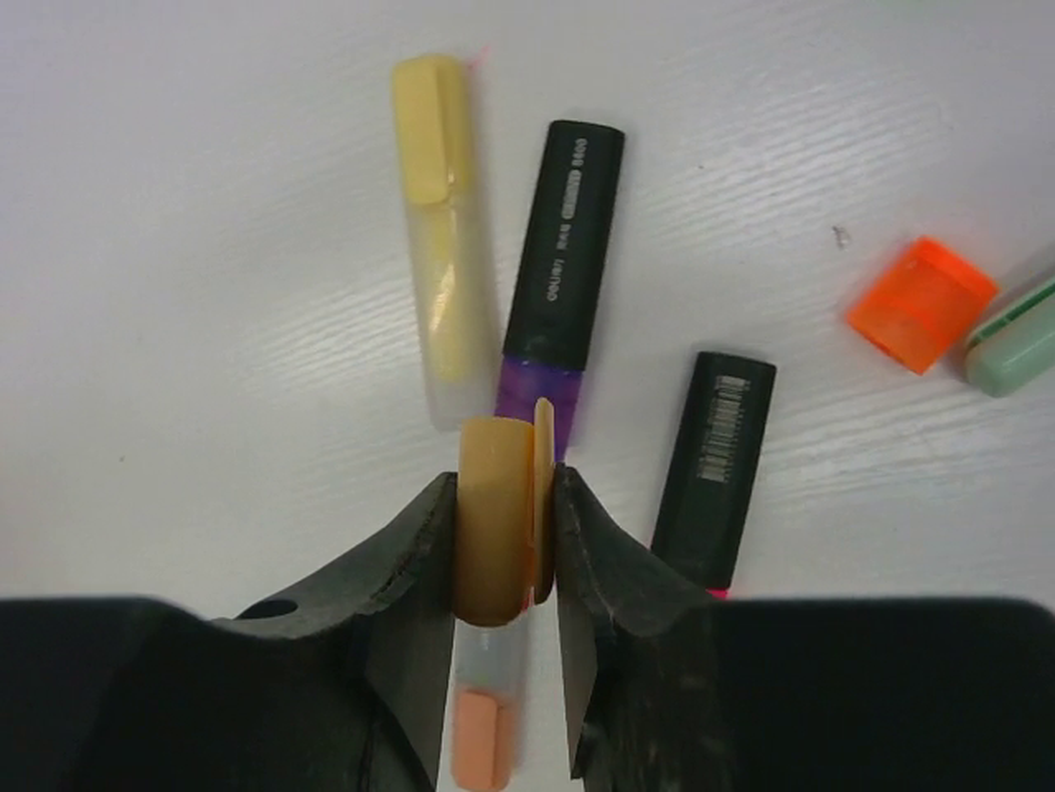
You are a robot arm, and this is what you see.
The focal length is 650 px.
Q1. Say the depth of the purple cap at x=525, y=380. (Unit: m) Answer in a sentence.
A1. Seen from the camera, the purple cap at x=525, y=380 lies at a depth of 0.20 m.

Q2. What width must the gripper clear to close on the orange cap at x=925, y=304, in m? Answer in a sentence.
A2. The real-world width of the orange cap at x=925, y=304 is close to 0.03 m.

